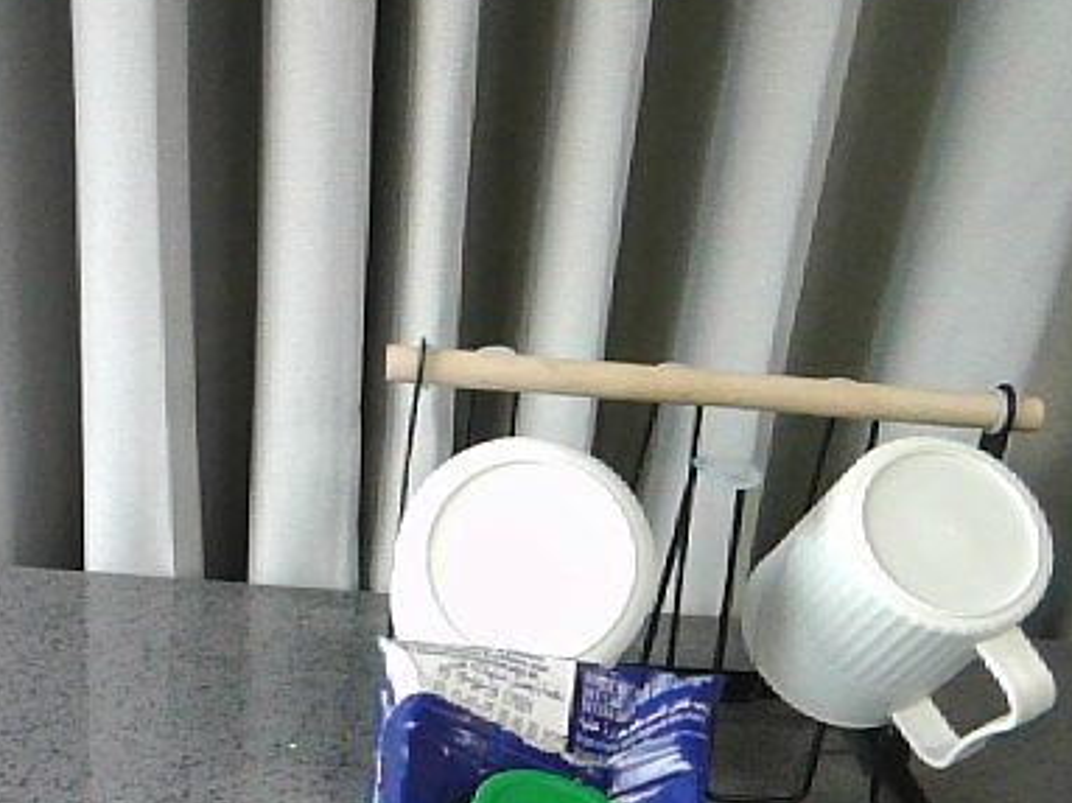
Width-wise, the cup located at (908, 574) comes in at 10.9 centimetres.
